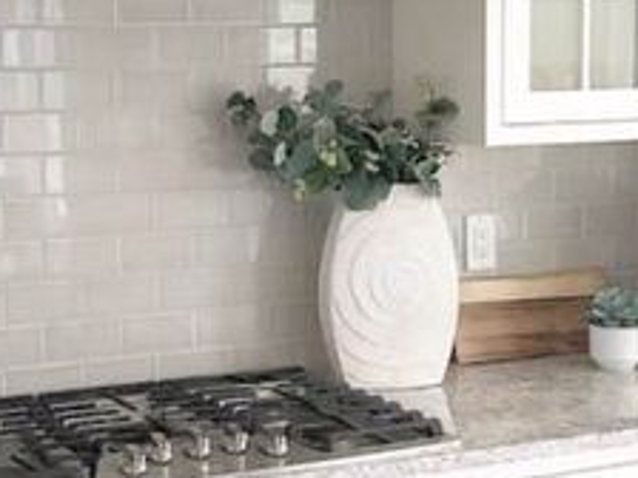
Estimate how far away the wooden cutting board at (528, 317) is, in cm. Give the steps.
Opposite edges: (459, 292), (602, 286)
Physical span ≈ 30.0 cm
Span in the image = sqrt((602 - 459)^2 + (292 - 286)^2) = 143 px
Focal length ≈ 1470 px
Depth = focal length * physical span / span in the image = 1470 * 30.0 / 143 = 308.4 cm
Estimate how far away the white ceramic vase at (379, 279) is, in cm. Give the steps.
Opposite edges: (393, 188), (392, 393)
Physical span ≈ 39.3 cm
Span in the image = sqrt((393 - 392)^2 + (393 - 188)^2) = 205 px
Depth = focal length * physical span / span in the image = 1470 * 39.3 / 205 = 281.8 cm
